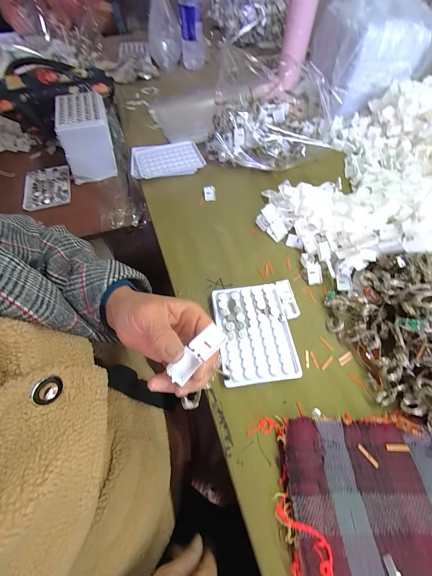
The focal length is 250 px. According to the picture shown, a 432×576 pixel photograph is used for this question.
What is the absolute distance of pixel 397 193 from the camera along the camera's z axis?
361 mm

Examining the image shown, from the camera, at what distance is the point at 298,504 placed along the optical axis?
23.6 centimetres

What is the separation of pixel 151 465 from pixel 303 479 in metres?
0.192

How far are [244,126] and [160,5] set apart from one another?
23.89 inches

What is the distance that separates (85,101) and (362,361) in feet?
2.296

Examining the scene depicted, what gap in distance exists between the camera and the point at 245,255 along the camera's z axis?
1.314 ft

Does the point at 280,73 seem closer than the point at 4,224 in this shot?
No

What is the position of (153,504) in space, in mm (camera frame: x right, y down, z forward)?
(-82, 283, 325)

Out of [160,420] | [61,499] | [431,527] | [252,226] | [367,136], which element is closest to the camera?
[61,499]

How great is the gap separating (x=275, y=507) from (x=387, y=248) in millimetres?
330

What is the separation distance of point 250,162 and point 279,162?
57mm

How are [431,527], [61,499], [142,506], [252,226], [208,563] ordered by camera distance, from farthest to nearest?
[252,226]
[142,506]
[208,563]
[431,527]
[61,499]

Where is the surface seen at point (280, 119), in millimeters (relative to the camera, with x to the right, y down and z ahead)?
(119, -311, 460)

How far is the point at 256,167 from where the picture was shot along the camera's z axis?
1.615 feet

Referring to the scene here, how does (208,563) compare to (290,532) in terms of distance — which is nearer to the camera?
(290,532)

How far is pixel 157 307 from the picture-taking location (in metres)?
0.225

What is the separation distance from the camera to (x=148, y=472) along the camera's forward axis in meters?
0.317

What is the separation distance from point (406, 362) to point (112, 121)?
0.729 meters

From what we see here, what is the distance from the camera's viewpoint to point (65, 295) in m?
0.278

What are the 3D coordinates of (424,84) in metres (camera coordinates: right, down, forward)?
(0.381, -0.373, 0.455)

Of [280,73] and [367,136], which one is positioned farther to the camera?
[367,136]

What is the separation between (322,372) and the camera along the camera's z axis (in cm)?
30.9

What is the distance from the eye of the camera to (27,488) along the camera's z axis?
0.159 metres
